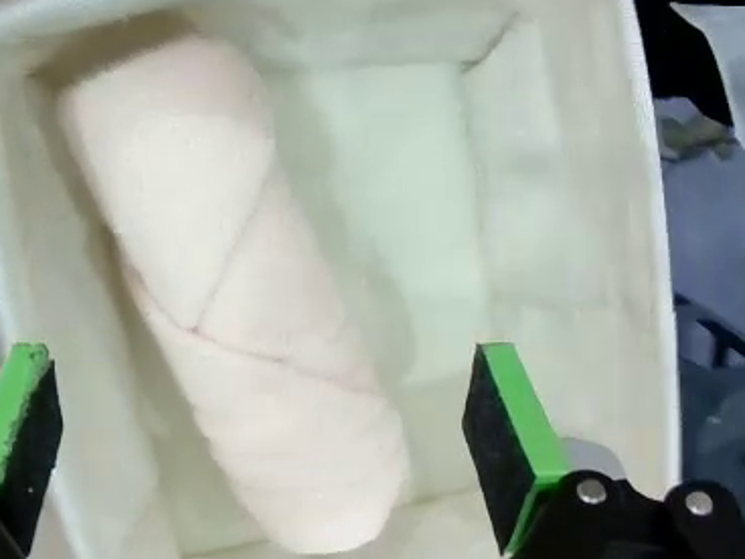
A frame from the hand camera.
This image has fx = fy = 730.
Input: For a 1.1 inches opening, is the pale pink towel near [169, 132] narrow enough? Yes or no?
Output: no
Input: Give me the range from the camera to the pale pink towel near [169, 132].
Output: approx. 243 millimeters
